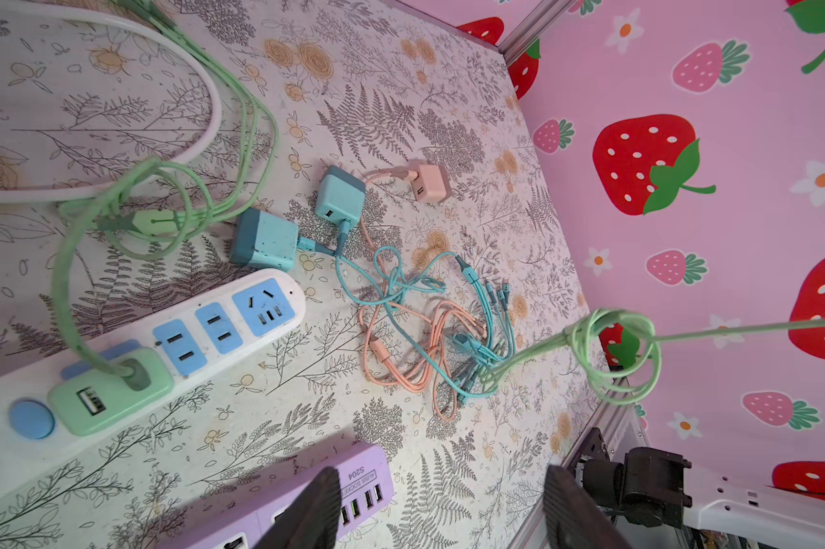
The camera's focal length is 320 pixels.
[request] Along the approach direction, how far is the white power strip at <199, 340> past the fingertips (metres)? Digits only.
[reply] 0.119
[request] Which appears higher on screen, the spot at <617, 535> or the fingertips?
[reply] the fingertips
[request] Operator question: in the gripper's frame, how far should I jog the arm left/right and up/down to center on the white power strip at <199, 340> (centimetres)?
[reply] left by 16.8 and down by 3.5
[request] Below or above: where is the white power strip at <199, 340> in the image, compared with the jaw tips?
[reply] above
